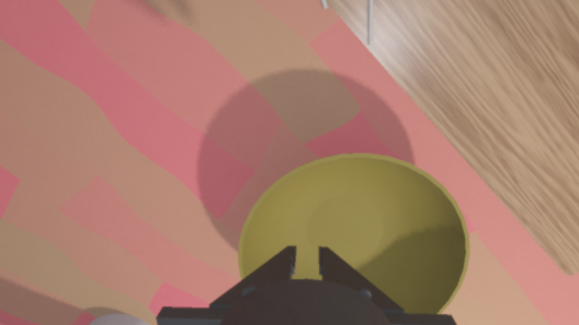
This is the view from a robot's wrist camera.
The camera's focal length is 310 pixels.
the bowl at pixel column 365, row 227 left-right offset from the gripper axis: 5 centimetres right
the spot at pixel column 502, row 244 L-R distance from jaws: 19 centimetres right
